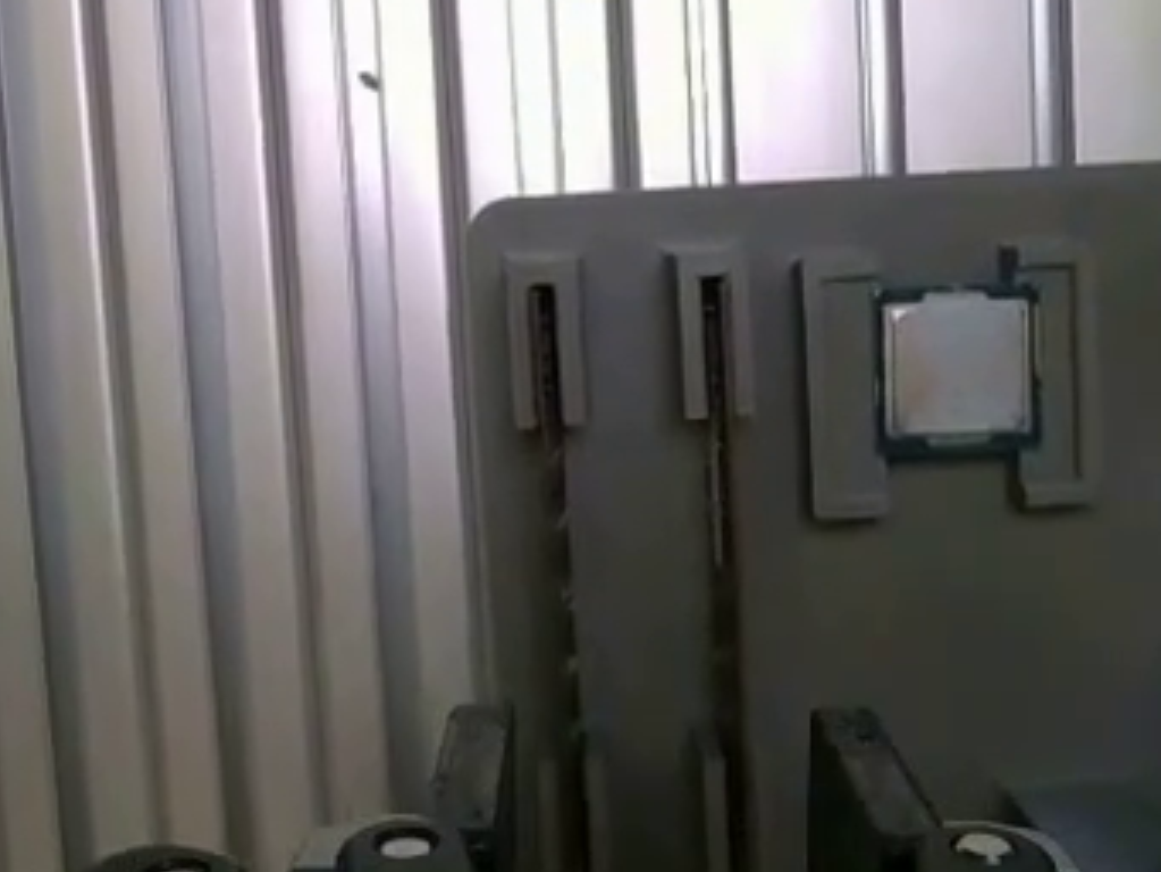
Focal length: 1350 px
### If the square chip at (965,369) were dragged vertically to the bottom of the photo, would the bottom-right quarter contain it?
yes

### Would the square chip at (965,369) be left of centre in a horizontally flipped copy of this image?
yes

